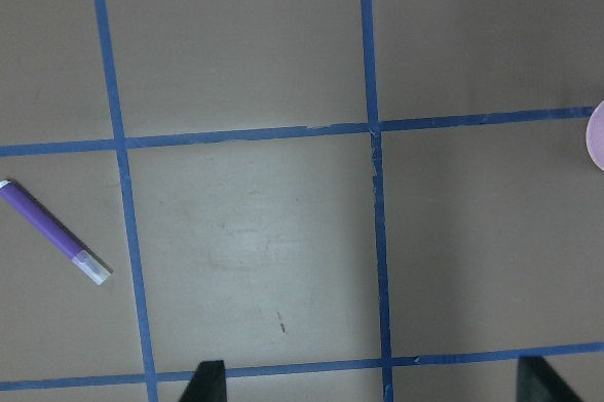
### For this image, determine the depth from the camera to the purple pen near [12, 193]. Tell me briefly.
Roughly 0.447 m.

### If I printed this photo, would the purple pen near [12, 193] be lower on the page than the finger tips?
No.

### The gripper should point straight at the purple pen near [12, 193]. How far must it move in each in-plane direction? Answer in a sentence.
Correction is 0.315 m to the left and 0.029 m up.

